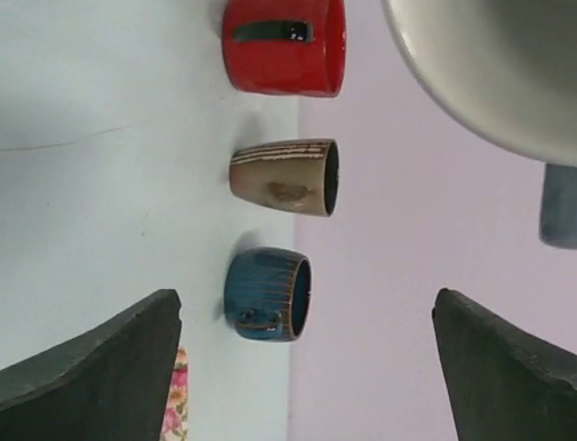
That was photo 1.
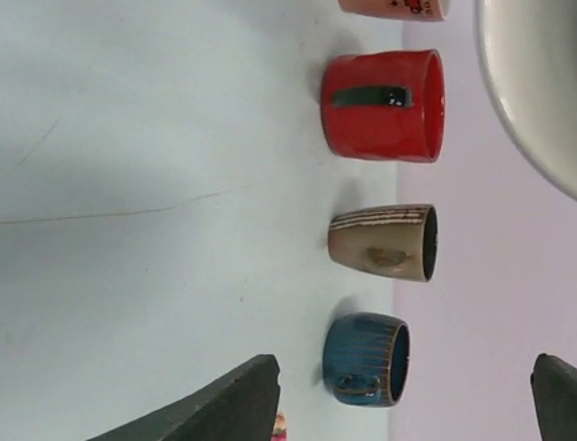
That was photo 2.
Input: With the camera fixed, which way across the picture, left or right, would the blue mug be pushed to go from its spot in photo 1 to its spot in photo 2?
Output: right
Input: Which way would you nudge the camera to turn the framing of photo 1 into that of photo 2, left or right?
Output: left
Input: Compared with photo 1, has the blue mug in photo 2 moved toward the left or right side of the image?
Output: right
